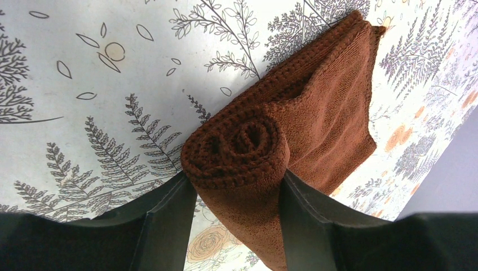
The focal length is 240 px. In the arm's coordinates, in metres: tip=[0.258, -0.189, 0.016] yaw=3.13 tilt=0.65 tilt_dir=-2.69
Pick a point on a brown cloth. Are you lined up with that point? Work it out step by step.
Brown cloth: at (292, 125)
Going straight down, the gripper lands at: (235, 169)
Error right in the picture: about 0.039 m
Error up in the picture: about 0.021 m
Picture right, in the arm's axes = (cos(yaw), sin(yaw)) = (cos(3.13), sin(3.13)) = (-1.000, 0.012)
Picture up, in the arm's axes = (-sin(yaw), cos(yaw)) = (-0.012, -1.000)
Move = error right * picture right + error up * picture up = 0.039 * (-1.000, 0.012) + 0.021 * (-0.012, -1.000) = (-0.039, -0.021) m
Target = tip + move = (0.258, -0.189) + (-0.039, -0.021) = (0.219, -0.210) m
Distance to move = sqrt((-0.039)^2 + (-0.021)^2) = 0.044 m
Lined up (within 0.02 m)? 0.044 >= 0.02, so no
